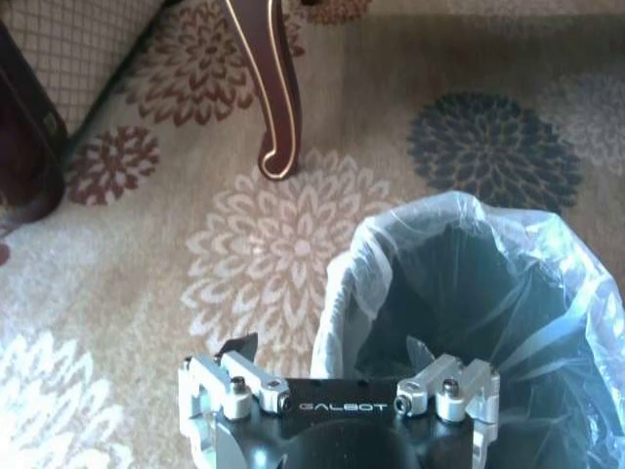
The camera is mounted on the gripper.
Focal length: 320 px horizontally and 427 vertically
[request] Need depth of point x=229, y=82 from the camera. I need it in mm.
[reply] 902 mm.
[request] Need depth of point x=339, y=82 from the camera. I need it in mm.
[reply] 872 mm.
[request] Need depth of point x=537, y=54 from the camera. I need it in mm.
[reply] 897 mm.
